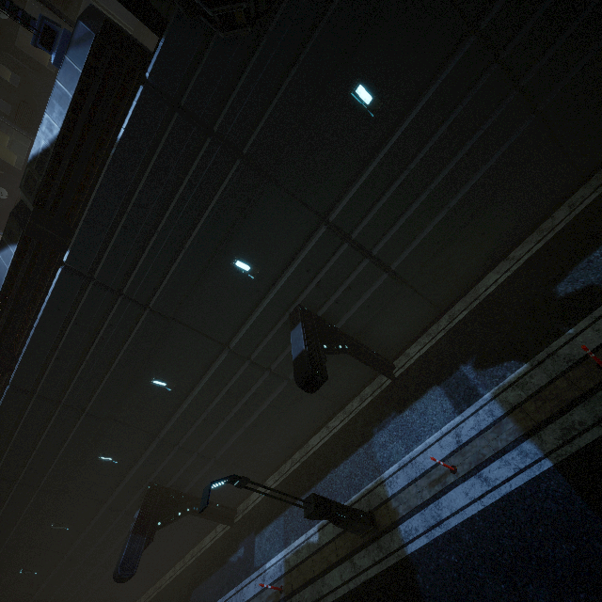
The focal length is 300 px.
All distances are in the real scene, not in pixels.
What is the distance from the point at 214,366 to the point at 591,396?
11.2 m

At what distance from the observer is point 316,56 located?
7.53 metres

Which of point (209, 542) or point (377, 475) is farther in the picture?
point (209, 542)

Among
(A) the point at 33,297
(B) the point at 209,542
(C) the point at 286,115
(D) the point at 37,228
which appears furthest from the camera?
(B) the point at 209,542

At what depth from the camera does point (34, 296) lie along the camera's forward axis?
34.9ft

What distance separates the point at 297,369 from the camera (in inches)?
319

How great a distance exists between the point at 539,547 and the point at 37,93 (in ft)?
84.0

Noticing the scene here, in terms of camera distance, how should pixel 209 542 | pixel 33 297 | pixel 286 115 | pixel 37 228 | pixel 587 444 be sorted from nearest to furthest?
pixel 587 444, pixel 286 115, pixel 37 228, pixel 33 297, pixel 209 542

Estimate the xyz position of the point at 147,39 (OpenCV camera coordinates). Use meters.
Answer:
(-7.69, -13.06, 15.05)

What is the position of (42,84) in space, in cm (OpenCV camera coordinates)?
(-1291, -1084, 1505)

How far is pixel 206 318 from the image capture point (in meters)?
11.0

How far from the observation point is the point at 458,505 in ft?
25.6

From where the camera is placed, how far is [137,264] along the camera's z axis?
9734mm

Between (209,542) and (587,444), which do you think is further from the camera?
(209,542)

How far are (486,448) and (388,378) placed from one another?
4.58m

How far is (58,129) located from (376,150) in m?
8.96

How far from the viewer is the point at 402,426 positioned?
1048 cm

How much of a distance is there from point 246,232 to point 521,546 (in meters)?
10.4

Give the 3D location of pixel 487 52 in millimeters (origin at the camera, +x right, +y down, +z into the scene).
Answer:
(4807, -6406, 7750)

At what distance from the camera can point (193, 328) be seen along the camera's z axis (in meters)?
11.3

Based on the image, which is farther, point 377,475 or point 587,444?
point 377,475

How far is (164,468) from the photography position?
47.3ft

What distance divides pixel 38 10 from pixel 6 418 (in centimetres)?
1943
